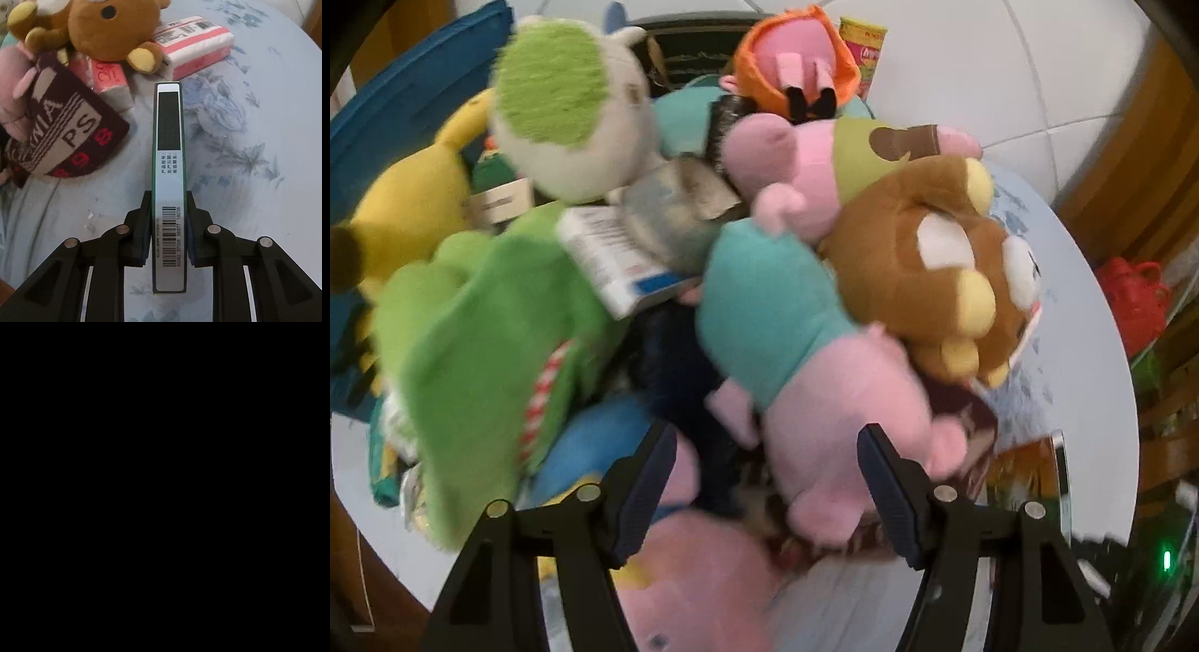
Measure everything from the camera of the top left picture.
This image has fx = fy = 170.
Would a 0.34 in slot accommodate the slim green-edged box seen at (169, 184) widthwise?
No
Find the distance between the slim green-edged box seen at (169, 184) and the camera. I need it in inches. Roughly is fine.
4
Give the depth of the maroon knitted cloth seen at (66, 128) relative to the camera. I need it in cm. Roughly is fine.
14
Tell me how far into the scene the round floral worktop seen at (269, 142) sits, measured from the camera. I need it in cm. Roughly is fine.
20
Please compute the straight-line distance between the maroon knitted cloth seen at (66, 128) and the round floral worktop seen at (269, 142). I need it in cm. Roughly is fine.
23
